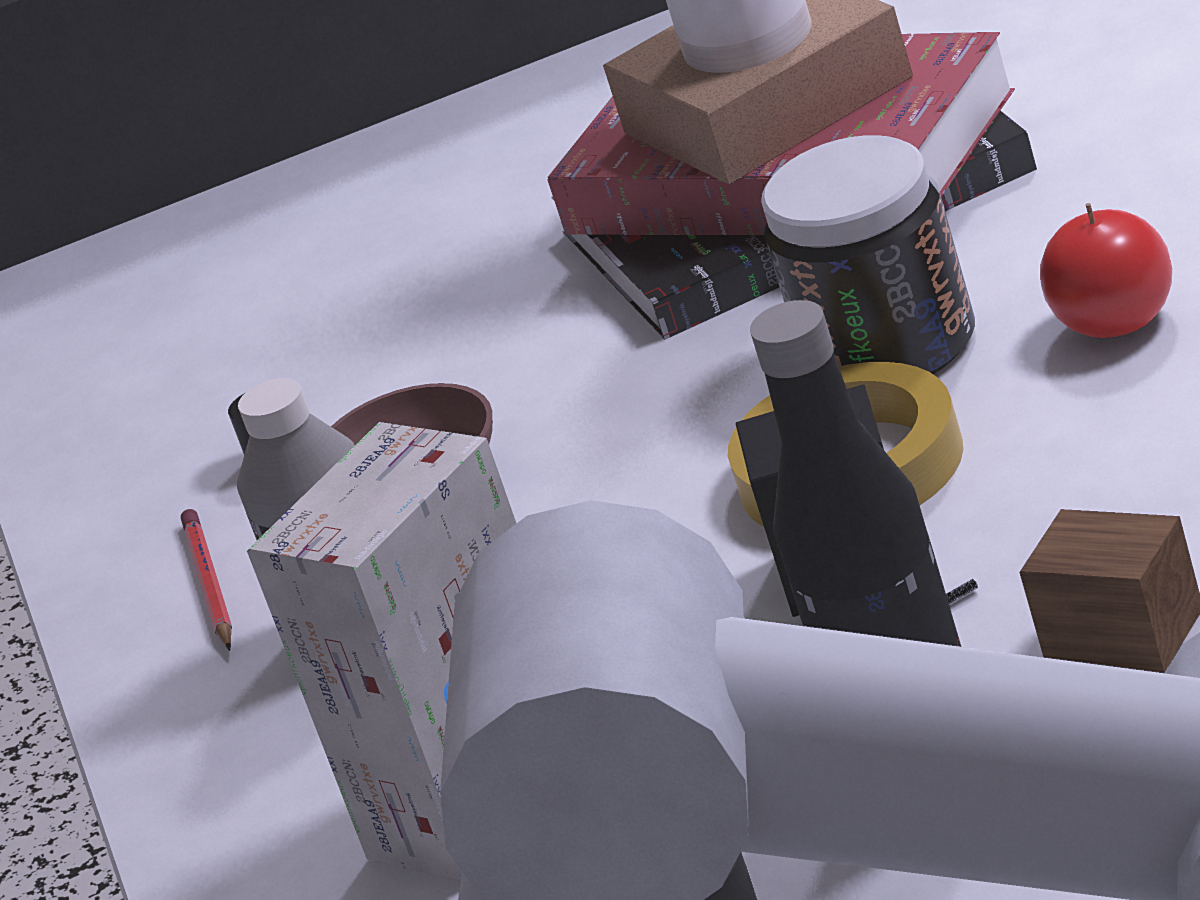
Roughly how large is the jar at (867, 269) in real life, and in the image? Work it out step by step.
Real size ≈ 11.2 cm
Opposite edges: (832, 142), (893, 362)
Size in the image = √((893 − 832)² + (362 − 142)²) = 228 px
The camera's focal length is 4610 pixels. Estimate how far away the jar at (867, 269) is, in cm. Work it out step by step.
Distance = focal length × real size ÷ size in the image = 4610 × 11.2 ÷ 228 = 226.5 cm
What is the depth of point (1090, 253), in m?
2.16
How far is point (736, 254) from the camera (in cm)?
231.3
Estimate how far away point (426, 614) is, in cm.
192.5
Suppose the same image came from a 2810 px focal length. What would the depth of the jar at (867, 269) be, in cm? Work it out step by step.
Distance = focal length × real size ÷ size in the image = 2810 × 11.2 ÷ 228 = 138.0 cm
